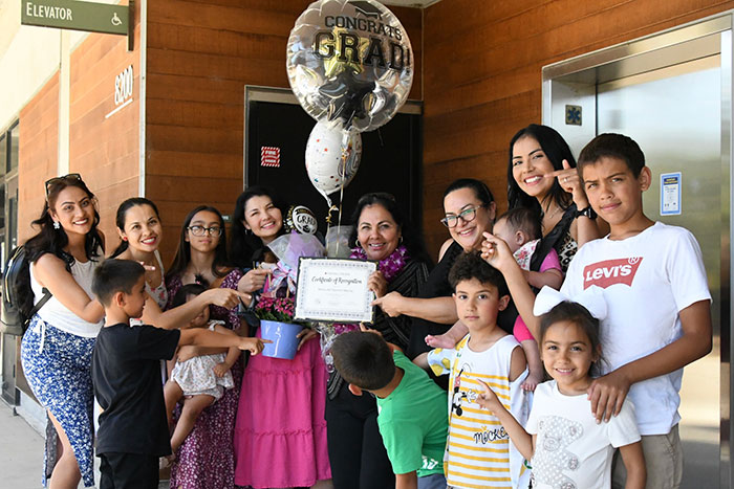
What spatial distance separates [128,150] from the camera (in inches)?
181

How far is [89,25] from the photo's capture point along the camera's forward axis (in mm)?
4328

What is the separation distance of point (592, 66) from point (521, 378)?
2033mm

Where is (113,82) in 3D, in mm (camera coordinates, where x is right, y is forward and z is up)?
(-1568, 4855, 1006)

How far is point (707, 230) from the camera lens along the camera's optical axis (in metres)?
3.37

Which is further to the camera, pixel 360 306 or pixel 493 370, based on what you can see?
pixel 360 306

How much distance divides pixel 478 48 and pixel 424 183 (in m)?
0.97

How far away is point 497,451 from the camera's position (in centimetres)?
228

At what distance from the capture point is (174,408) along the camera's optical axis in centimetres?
346

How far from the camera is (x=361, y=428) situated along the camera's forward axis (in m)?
2.85

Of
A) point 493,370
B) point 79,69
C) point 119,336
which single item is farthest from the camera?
point 79,69

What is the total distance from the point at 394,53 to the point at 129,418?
1782 millimetres

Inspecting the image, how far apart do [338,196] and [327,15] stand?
1.75 m

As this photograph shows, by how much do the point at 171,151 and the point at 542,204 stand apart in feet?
8.44

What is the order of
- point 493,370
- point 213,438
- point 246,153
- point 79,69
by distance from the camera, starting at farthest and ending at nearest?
point 79,69 > point 246,153 > point 213,438 > point 493,370

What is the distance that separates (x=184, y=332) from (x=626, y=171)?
1.80m

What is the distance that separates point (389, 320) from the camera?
2.94 meters

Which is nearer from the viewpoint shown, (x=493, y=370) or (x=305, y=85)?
(x=493, y=370)

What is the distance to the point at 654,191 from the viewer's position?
364 cm

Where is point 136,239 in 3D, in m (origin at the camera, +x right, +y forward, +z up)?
(-1.00, 3.40, 0.02)

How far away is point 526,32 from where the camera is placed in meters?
4.20

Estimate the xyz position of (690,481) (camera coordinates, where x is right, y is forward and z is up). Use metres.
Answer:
(1.41, 3.41, -1.03)

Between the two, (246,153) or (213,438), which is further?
(246,153)
